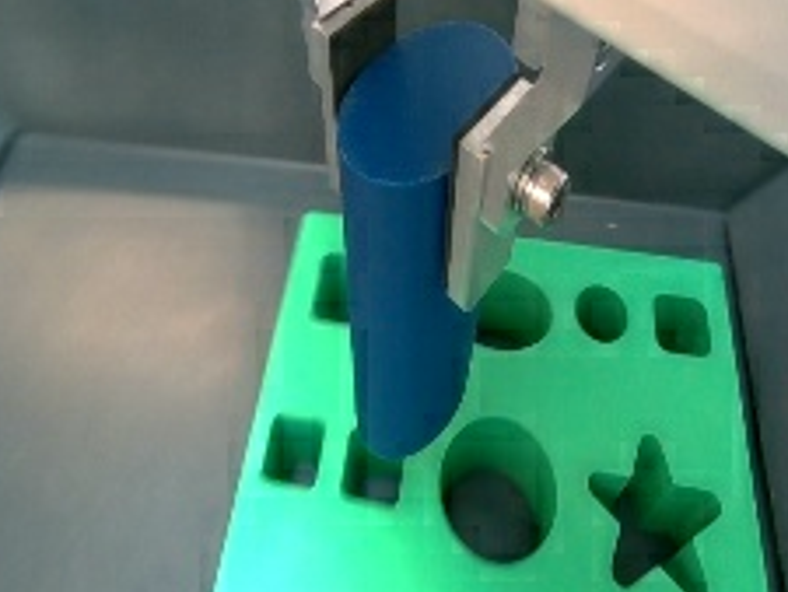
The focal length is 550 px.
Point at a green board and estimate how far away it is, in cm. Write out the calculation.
Position in the image: (579, 541)
Edges: (236, 495), (751, 495)
Span in the image = 751 - 236 = 515 px
Physical span ≈ 23.6 cm
Distance = focal length * physical span / span in the image = 550 * 23.6 / 515 = 25.2 cm
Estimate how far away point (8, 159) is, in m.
0.429
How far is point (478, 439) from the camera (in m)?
0.280
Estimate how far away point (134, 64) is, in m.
0.380
